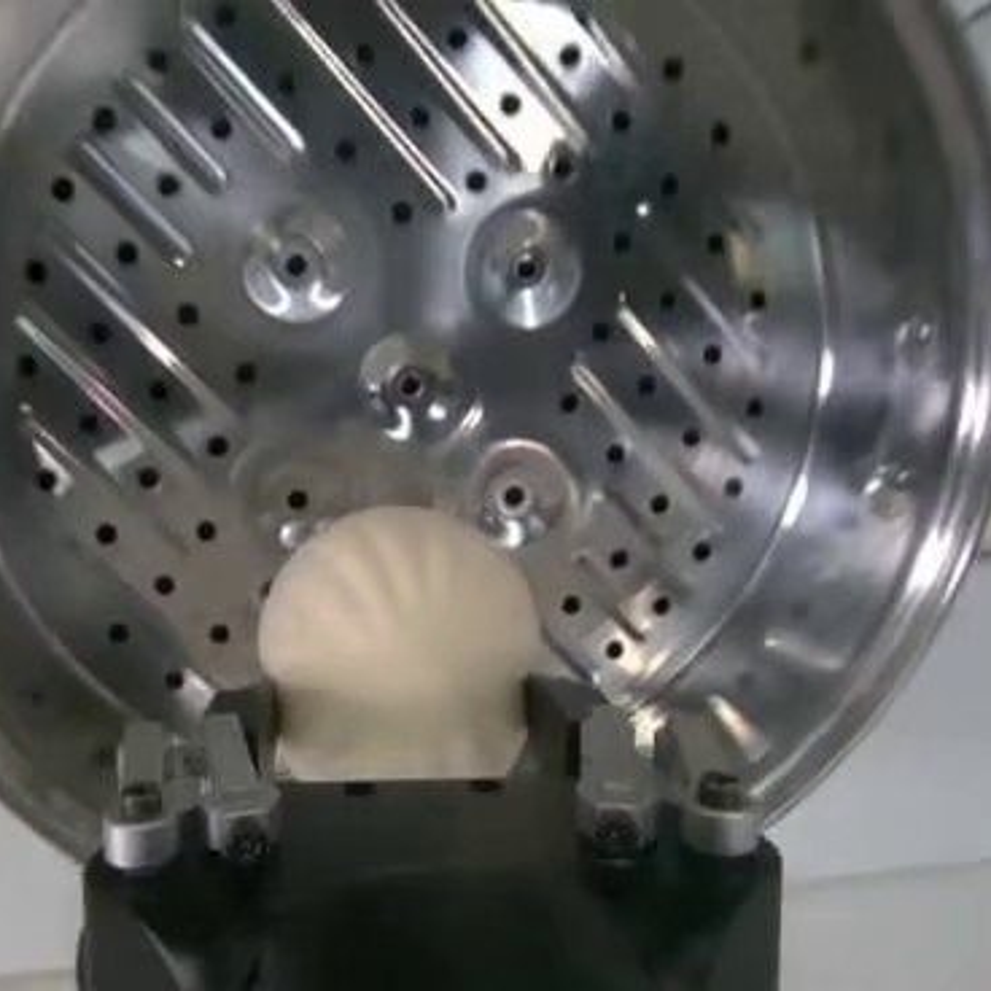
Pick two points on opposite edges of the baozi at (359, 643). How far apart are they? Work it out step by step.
Physical size ≈ 7.6 cm
Opposite edges: (259, 643), (542, 643)
Apparent size = 542 − 259 = 283 px
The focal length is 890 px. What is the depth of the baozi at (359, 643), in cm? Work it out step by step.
Distance = focal length × physical size / apparent size = 890 × 7.6 / 283 = 23.9 cm
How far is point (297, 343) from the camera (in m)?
0.275
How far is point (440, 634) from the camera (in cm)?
23.3
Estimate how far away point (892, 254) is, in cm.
25.4
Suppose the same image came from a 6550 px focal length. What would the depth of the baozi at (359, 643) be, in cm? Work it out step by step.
Distance = focal length × physical size / apparent size = 6550 × 7.6 / 283 = 175.9 cm
